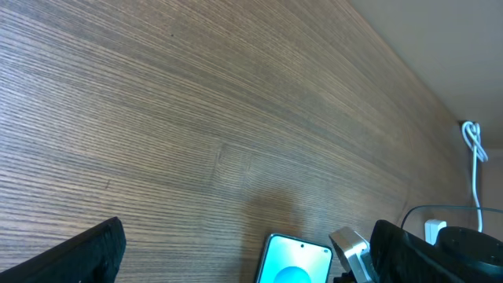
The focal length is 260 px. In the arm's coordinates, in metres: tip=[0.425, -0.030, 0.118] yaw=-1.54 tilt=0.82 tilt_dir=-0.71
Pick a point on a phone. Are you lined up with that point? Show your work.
Phone: at (295, 262)
Where the gripper would land if it went straight down: (151, 199)
Gap right in the image ≈ 0.155 m
Gap up in the image ≈ -0.076 m
Image right, in the arm's axes = (cos(yaw), sin(yaw)) = (cos(-1.54), sin(-1.54)) = (0.031, -1.000)
Image up, in the arm's axes = (-sin(yaw), cos(yaw)) = (1.000, 0.031)
Move = gap right × image right + gap up × image up = 0.155 × (0.031, -1.000) + (-0.076) × (1.000, 0.031) = (-0.071, -0.157) m
Target = tip + move = (0.425, -0.030) + (-0.071, -0.157) = (0.354, -0.187) m
Distance to move = √((-0.071)² + (-0.157)²) = 0.172 m
Lined up (within 0.02 m)? 0.172 ≥ 0.02, so no
